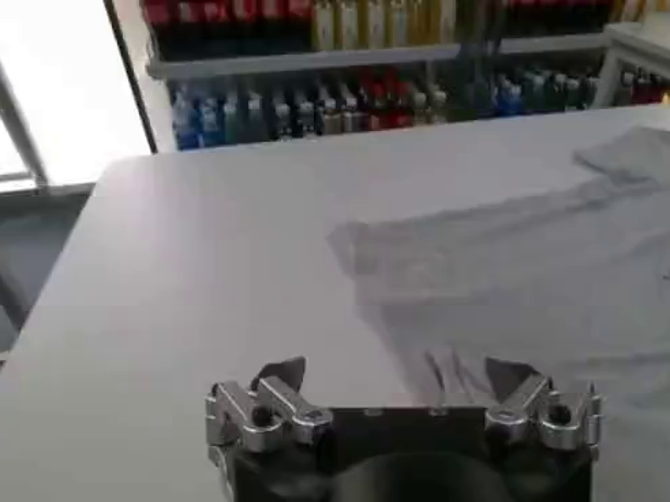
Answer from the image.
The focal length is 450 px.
So is the spot at pixel 456,113 further from the camera than 2.1 m, would you say?
nope
So is the shirt seen at 587,274 further from the camera than 0.2 m, would you say?
yep
So is the spot at pixel 175,218 further from the camera than 0.3 m, would you say?
yep
So is the spot at pixel 139,403 further from the camera than 0.14 m, would you say?
yep
So is the spot at pixel 329,96 further from the camera than 3 m, would you say?
nope
So is the spot at pixel 321,74 further from the camera than 0.9 m, would you say?
yep
What's the depth of the spot at pixel 112,128 in this frame? Give it in metres. Leave out the unit.
1.896
depth from camera for the spot at pixel 186,336
Give it in metres. Leave out the unit.
0.365
